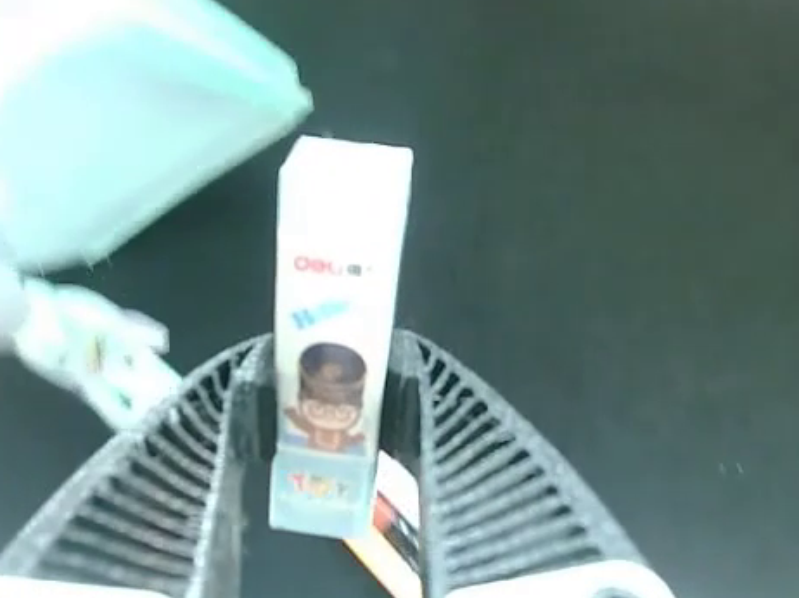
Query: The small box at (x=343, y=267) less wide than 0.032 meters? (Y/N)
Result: Y
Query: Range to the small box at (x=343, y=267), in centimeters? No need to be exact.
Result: approximately 12 centimeters
